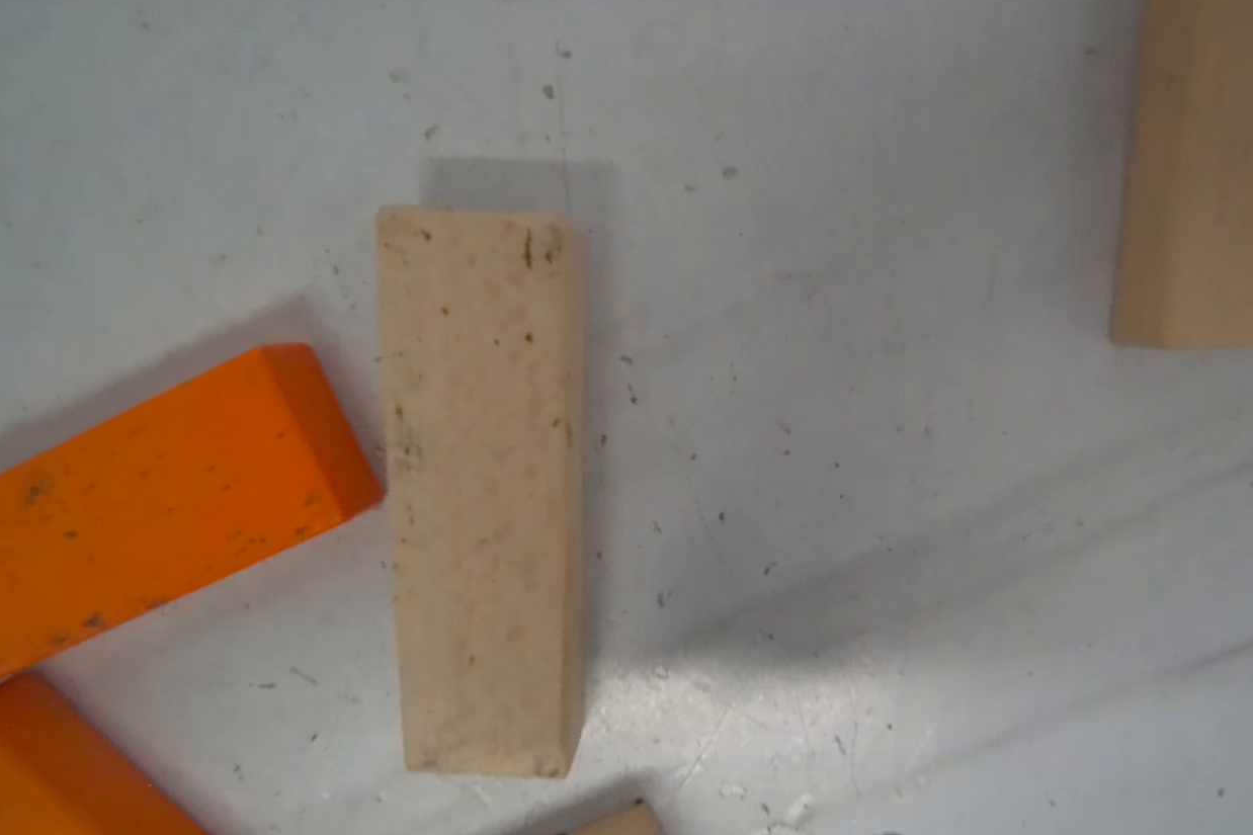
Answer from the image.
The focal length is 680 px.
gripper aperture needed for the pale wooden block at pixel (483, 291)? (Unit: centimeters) 3.1
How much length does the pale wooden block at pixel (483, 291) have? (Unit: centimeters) 8.7
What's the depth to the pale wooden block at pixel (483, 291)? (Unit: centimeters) 10.4
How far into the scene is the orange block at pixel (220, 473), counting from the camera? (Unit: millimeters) 111
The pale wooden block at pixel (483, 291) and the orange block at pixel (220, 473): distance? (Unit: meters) 0.052
